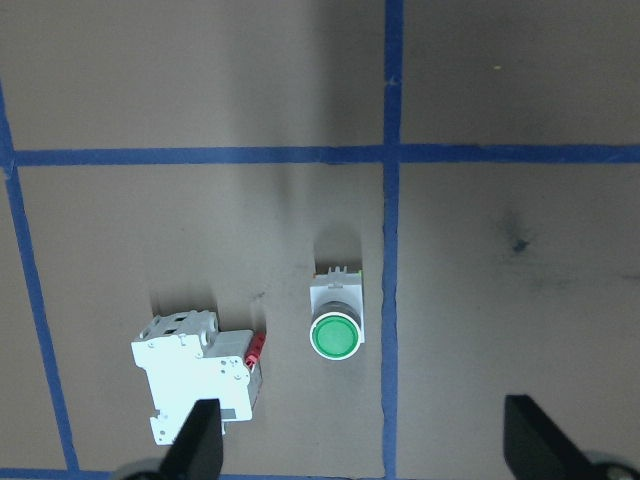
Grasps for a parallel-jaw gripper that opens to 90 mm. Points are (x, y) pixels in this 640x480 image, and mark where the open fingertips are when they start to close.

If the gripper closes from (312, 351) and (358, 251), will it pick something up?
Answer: Yes

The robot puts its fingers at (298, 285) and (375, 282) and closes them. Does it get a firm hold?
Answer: Yes

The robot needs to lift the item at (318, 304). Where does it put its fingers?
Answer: [[294, 308], [382, 304]]

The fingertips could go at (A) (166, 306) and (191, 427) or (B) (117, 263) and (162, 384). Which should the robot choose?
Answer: A

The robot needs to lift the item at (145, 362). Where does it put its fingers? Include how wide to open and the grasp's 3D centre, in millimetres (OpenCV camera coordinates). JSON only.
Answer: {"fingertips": [[178, 305], [206, 411]], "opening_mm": 77, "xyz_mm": [-85, 79, 297]}

